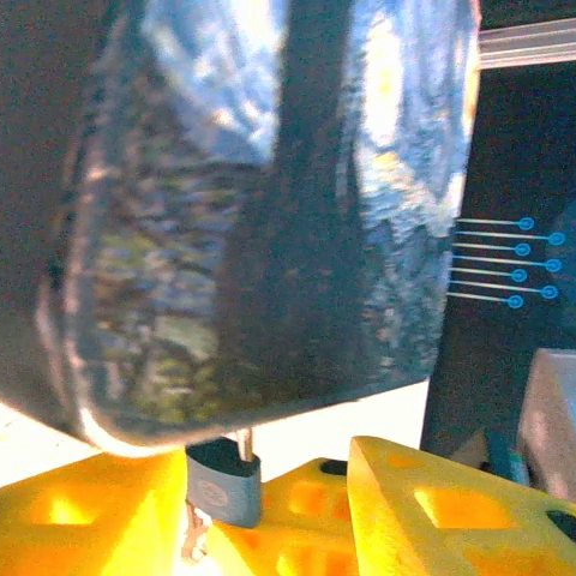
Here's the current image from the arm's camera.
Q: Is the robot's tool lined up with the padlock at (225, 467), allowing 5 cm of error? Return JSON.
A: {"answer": true}
